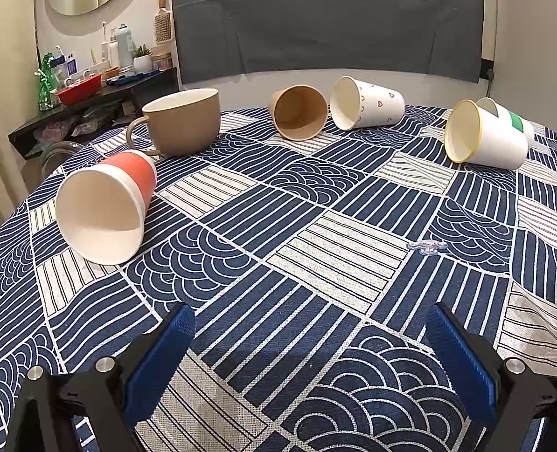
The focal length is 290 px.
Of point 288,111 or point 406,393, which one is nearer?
point 406,393

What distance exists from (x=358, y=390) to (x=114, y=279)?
6.70 inches

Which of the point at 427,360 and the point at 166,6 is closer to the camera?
the point at 427,360

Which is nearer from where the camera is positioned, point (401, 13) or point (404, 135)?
point (404, 135)

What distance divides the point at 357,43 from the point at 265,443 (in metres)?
1.05

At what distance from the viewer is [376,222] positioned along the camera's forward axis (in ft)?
0.68

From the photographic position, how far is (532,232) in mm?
177

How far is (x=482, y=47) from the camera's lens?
76.3 cm

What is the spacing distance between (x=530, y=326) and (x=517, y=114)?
1.06 m

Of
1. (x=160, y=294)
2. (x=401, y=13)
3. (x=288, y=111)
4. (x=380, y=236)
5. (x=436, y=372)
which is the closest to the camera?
(x=436, y=372)

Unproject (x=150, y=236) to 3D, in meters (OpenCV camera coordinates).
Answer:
(-0.103, 0.008, 0.215)

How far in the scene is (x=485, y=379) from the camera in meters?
0.06

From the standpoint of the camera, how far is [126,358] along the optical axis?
0.07 m

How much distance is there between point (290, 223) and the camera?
0.702ft

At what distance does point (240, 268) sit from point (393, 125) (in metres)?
0.33

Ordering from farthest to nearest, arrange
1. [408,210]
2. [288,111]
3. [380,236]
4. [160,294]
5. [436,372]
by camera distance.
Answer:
[288,111]
[408,210]
[380,236]
[160,294]
[436,372]

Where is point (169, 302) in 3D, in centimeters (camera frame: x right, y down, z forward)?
(-6.7, 4.6, 16.3)

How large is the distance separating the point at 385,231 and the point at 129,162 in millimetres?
203

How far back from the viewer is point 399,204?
22.3 cm

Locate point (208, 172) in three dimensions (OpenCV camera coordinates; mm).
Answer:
(-75, -56, 296)

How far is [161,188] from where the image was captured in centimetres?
27.7

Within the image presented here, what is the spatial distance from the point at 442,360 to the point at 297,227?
0.463 feet

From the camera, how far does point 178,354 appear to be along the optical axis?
9.6 cm
